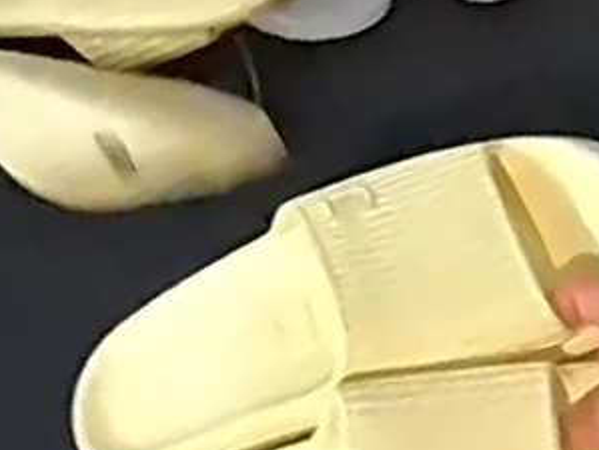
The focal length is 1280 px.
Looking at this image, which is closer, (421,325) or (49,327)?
(421,325)

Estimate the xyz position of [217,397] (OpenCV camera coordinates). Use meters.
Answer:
(-0.037, 0.078, 0.580)

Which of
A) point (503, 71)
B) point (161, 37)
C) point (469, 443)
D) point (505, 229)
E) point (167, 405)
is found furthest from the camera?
point (503, 71)

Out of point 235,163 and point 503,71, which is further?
point 503,71

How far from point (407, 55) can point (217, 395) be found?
0.961 feet

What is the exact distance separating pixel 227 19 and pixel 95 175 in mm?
136

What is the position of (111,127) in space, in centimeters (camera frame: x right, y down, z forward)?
(-8.7, -4.5, 61.1)

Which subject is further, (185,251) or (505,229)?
(185,251)

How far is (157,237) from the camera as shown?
782mm

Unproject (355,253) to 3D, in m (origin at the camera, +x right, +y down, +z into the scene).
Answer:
(0.022, 0.011, 0.501)

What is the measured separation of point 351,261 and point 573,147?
0.343ft

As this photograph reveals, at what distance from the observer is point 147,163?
0.62 meters

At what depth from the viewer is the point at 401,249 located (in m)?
0.50

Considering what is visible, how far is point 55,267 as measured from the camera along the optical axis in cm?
76.6

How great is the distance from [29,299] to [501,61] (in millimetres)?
319

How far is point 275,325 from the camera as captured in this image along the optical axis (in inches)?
22.91

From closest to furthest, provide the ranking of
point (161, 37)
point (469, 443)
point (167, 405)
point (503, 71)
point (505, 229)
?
point (469, 443)
point (505, 229)
point (167, 405)
point (161, 37)
point (503, 71)

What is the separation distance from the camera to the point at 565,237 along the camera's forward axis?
518mm

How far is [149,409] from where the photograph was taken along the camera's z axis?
1.904 feet

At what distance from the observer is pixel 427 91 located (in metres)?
0.79

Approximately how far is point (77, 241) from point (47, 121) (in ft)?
0.51

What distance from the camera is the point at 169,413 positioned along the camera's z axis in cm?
57.9

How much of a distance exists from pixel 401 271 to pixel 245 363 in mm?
120
